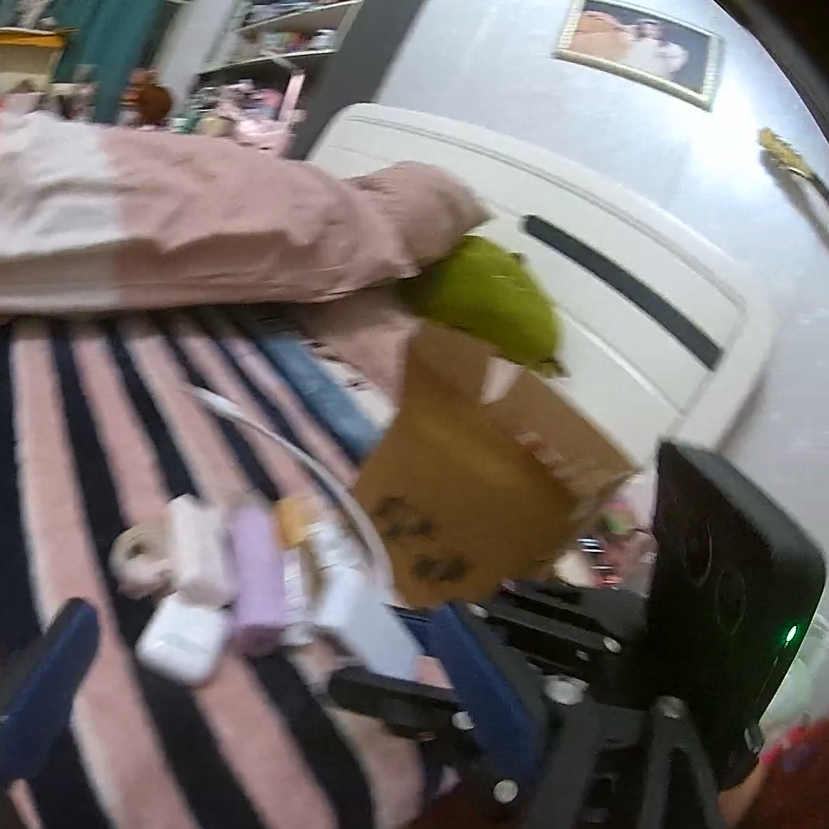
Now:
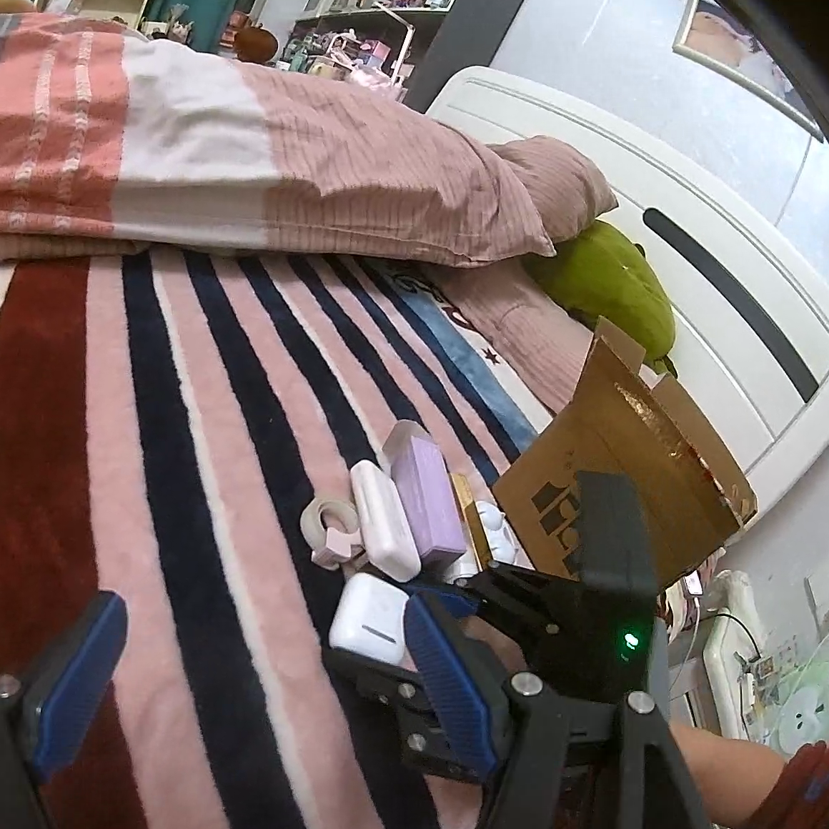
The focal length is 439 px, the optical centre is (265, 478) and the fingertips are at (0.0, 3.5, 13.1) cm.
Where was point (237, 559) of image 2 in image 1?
[53, 588]
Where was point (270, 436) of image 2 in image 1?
[96, 480]
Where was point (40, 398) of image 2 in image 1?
out of view
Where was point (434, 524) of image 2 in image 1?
[241, 548]
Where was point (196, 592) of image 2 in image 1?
[10, 617]
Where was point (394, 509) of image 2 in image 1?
[205, 538]
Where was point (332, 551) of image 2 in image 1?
[136, 580]
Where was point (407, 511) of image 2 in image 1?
[219, 539]
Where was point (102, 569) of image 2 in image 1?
out of view
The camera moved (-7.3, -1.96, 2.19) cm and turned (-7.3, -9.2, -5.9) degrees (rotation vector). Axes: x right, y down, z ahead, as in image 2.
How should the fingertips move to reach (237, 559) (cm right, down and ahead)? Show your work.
Same point in image 1: (53, 588)
Lens distortion: too large to triangulate
Depth: about 22.3 cm
Right of the camera = (x - centre x) * depth / focal length = (237 - 265) * 22.3 / 439 = -1.4 cm
Down from the camera = (y - centre y) * depth / focal length = (559 - 478) * 22.3 / 439 = 4.1 cm
From the fingertips = (right, down, depth) - fingertips = (-1.4, 4.1, 22.3) - (0.0, 3.5, 13.1) = (-1.4, 0.6, 9.2) cm
Would closing now pinch that exact spot? no
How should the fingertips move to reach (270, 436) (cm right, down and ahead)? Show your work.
Same point in image 1: (96, 480)
Lens distortion: too large to triangulate
Depth: about 28.9 cm
Right of the camera = (x - centre x) * depth / focal length = (270 - 265) * 28.9 / 439 = 0.3 cm
Down from the camera = (y - centre y) * depth / focal length = (436 - 478) * 28.9 / 439 = -2.8 cm
From the fingertips = (right, down, depth) - fingertips = (0.3, -2.8, 28.9) - (0.0, 3.5, 13.1) = (0.3, -6.3, 15.8) cm
Would closing now pinch that exact spot? no
